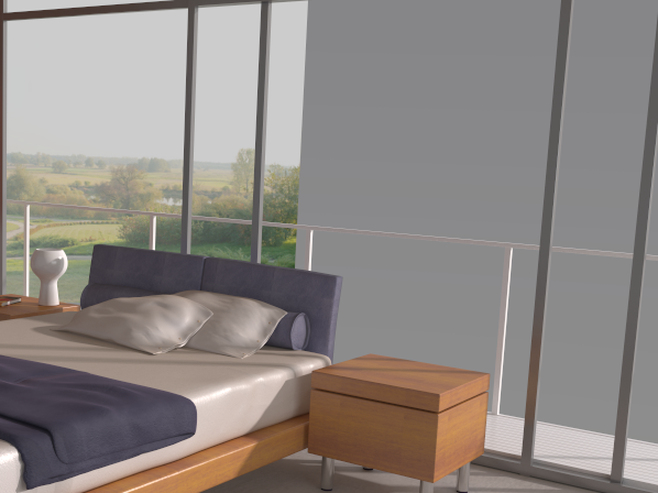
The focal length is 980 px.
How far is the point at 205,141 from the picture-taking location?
25.1 metres

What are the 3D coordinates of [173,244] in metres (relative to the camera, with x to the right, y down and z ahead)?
(-4.02, -0.05, 25.04)

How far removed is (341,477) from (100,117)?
815 inches

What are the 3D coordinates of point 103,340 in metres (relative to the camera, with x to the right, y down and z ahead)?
(-1.12, 0.47, 4.79)

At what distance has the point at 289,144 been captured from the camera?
25.9 meters

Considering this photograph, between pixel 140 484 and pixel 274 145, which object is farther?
pixel 274 145

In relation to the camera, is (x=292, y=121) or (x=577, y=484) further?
(x=292, y=121)

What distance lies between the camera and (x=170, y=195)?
81.6 feet

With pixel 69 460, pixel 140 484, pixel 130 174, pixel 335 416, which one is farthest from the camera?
pixel 130 174

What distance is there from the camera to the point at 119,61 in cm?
2413

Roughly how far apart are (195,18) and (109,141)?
19070 mm

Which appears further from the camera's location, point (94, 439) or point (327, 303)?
point (327, 303)

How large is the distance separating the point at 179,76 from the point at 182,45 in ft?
2.49

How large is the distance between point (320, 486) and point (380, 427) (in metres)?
0.48

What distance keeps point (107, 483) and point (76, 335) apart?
1591 millimetres

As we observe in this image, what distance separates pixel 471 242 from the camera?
228 inches

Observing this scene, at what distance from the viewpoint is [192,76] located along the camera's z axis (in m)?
5.81

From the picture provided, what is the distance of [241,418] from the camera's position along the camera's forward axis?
13.5 feet

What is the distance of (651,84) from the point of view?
14.9ft

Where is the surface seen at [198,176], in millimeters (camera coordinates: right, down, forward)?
(-3360, -1799, 25087)

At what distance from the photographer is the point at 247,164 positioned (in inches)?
1004

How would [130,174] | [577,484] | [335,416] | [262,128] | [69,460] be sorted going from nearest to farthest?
[69,460], [335,416], [577,484], [262,128], [130,174]

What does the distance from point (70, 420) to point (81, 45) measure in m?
21.9
